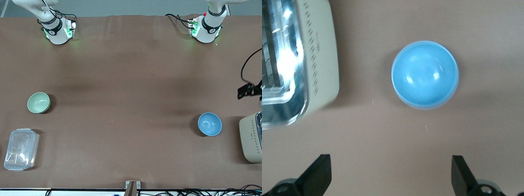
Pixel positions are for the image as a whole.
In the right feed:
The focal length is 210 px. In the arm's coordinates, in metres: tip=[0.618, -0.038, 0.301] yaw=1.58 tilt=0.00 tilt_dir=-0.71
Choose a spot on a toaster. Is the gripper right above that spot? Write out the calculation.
Toaster: pixel (278, 46)
Going straight down, the gripper lands at: (399, 104)
Error right in the image: about -0.170 m
Error up in the image: about 0.118 m
Image right, in the arm's axes = (cos(yaw), sin(yaw)) = (cos(1.58), sin(1.58)) = (-0.009, 1.000)
Image up, in the arm's axes = (-sin(yaw), cos(yaw)) = (-1.000, -0.009)
Move = error right * image right + error up * image up = -0.170 * (-0.009, 1.000) + 0.118 * (-1.000, -0.009) = (-0.116, -0.171) m
Goal = tip + move = (0.618, -0.038) + (-0.116, -0.171) = (0.502, -0.209) m
Length of the move = sqrt((-0.116)^2 + (-0.171)^2) = 0.207 m
Lined up (within 0.02 m)? 0.207 >= 0.02, so no
